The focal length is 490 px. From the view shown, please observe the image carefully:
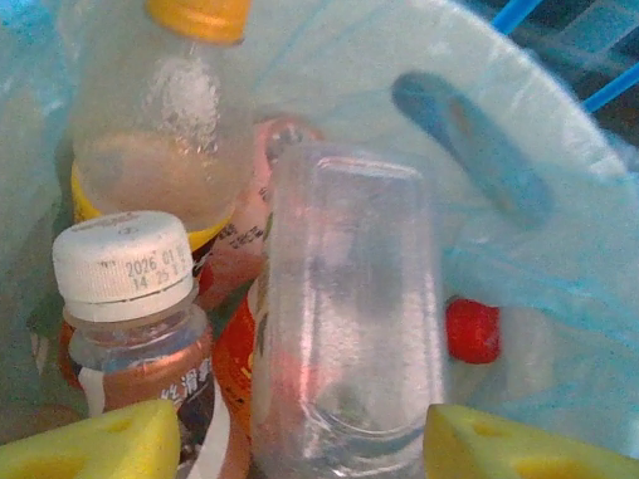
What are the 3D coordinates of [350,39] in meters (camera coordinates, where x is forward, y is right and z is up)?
(0.193, 0.012, 0.078)

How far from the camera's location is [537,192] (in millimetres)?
195

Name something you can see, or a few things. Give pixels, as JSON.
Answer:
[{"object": "white cap", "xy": [125, 287]}]

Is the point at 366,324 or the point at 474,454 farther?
the point at 366,324

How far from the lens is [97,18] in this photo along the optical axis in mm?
131

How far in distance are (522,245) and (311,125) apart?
0.350ft

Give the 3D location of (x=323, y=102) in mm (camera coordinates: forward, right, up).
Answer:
(220, 2, 61)

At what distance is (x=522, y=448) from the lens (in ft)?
0.234

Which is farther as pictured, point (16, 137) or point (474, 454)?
point (16, 137)

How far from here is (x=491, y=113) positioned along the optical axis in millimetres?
199

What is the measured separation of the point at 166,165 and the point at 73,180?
3.5 centimetres

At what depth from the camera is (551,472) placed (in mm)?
70

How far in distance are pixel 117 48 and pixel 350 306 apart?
0.347ft

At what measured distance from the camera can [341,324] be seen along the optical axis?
0.148 m

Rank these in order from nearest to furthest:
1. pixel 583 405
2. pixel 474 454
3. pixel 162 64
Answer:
pixel 474 454 → pixel 162 64 → pixel 583 405

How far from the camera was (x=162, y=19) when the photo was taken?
0.453 feet

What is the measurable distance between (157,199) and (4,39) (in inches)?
2.84

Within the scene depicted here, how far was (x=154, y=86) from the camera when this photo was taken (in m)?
0.153
